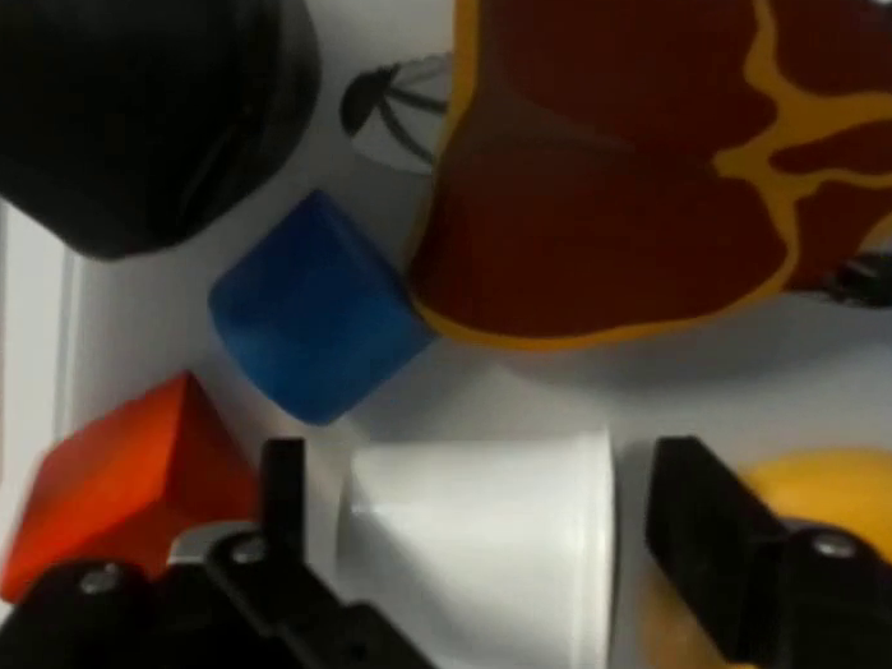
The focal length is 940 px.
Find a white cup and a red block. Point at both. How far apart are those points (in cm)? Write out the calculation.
White cup: pixel (476, 520), depth: about 15.2 cm
Red block: pixel (147, 475), depth: about 16.7 cm
Offset in the image plane: about 5.6 cm
Depth offset = 16.7 - 15.2 = 1.5 cm
Straight-line distance = sqrt(offset in the image plane^2 + depth offset^2) = sqrt(5.6^2 + 1.5^2) = 5.8 cm
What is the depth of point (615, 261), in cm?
14.7
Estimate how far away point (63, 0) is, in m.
0.117
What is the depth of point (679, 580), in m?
0.152
